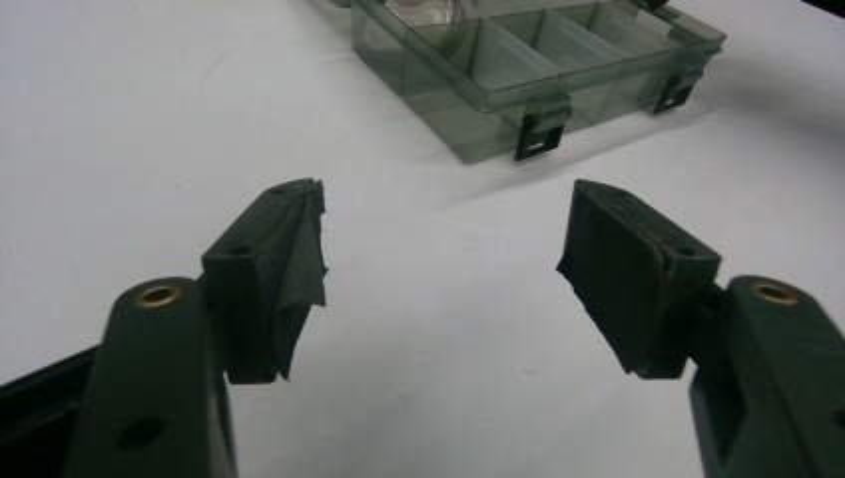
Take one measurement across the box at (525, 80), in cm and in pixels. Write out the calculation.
Actual size ≈ 18.4 cm
Edges: (385, 80), (696, 80)
Size in the image = 696 − 385 = 311 px
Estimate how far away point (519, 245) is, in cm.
18.4
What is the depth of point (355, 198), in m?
0.188
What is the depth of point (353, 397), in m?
0.133
